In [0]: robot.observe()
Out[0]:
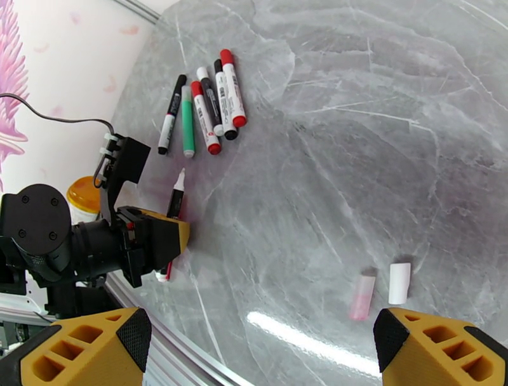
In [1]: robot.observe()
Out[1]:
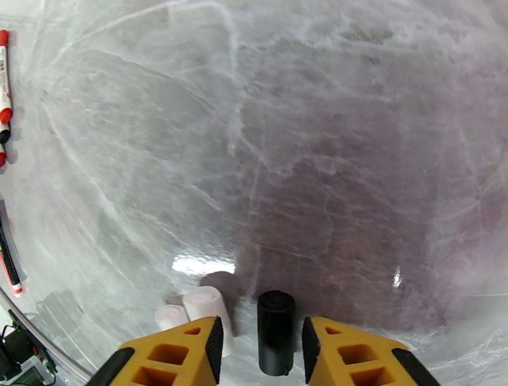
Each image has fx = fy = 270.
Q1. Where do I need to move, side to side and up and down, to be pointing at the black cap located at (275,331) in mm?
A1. right 3 and down 1

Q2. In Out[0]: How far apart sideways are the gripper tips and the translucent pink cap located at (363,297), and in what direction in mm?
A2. right 78

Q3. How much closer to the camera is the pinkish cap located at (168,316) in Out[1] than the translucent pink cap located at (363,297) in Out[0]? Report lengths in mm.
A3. 77

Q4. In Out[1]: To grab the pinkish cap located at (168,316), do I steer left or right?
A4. left

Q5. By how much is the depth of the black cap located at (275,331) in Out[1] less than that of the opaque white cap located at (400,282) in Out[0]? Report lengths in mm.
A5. 82

